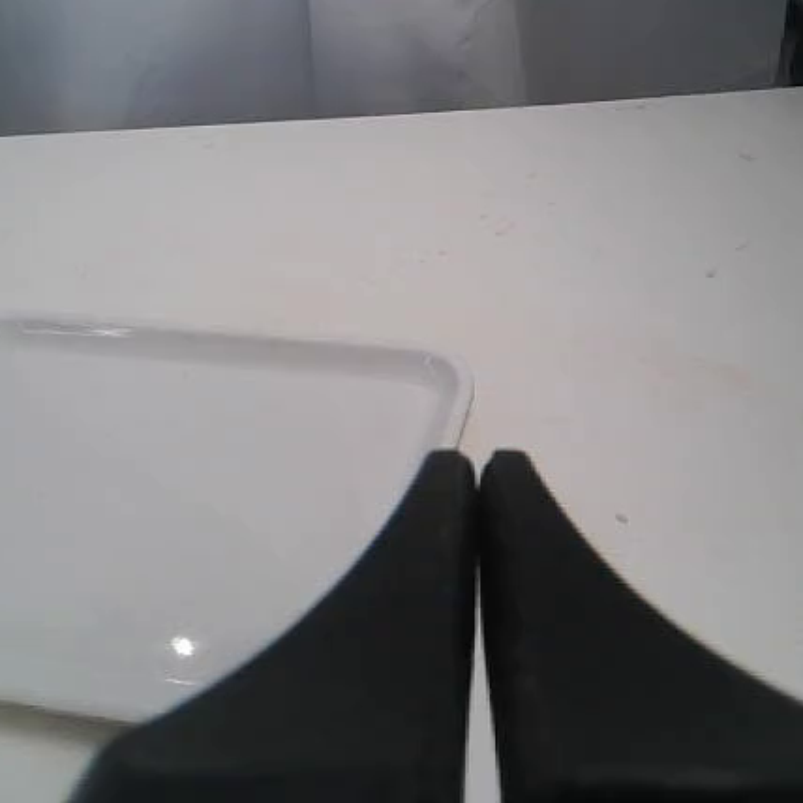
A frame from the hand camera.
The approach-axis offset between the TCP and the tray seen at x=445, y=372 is 11.3 inches.
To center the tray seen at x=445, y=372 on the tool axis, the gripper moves 0.2 inches to the left and 3.9 inches down.
